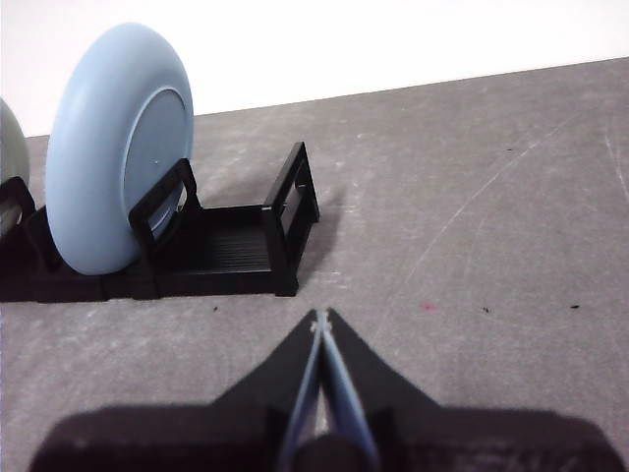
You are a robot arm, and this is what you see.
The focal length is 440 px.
> Compare the depth of the blue plate seen at (117, 147) and the plate rack seen at (231, 247); which is closer to the camera?
The blue plate
> Compare the depth of the surface at (300, 409) and the surface at (29, 71); which is closer to the camera?
The surface at (300, 409)
> Compare the depth of the surface at (600, 164) and the surface at (535, 349); which is closer to the camera?
The surface at (535, 349)
> Compare the depth of the surface at (596, 314) and the surface at (138, 328); which is closer to the camera?
The surface at (596, 314)
> Depth of the surface at (408, 123) from the viewer?
59.8 centimetres
> how far is it the plate rack seen at (231, 247) to the blue plate seen at (117, 147)
14.1 centimetres
